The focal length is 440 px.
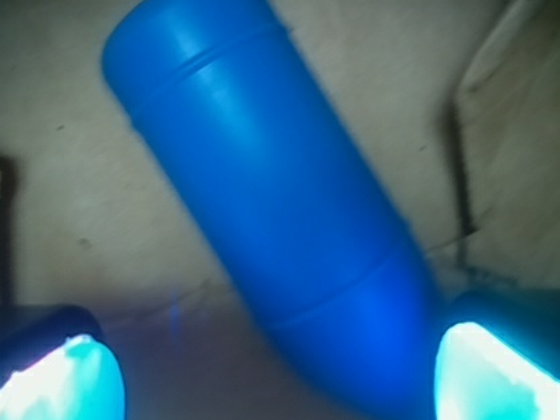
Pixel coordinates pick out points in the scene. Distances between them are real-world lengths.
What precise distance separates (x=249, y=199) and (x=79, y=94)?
5.2 centimetres

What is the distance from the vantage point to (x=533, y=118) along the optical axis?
95mm

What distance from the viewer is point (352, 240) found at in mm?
72

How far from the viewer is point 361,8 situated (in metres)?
0.096

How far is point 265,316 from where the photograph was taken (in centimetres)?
7.6

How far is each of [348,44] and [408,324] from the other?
60 mm

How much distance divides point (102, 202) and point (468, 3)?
0.307 feet

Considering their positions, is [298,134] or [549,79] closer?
[298,134]

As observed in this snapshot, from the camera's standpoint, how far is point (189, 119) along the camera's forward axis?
0.068 m

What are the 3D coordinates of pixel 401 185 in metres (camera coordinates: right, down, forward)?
(0.027, -0.006, 0.100)

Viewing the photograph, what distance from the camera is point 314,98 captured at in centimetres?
7.3

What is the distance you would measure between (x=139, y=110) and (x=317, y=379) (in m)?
0.054

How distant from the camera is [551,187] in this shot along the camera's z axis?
0.099m

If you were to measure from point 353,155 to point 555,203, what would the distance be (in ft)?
0.185

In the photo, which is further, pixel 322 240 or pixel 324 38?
pixel 324 38

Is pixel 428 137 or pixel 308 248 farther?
pixel 428 137

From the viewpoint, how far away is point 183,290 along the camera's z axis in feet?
0.325

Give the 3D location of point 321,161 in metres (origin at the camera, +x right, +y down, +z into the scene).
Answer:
(0.007, -0.008, 0.071)

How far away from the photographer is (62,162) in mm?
94

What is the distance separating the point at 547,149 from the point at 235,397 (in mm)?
90

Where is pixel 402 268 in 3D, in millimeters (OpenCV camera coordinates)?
(21, 10, 75)
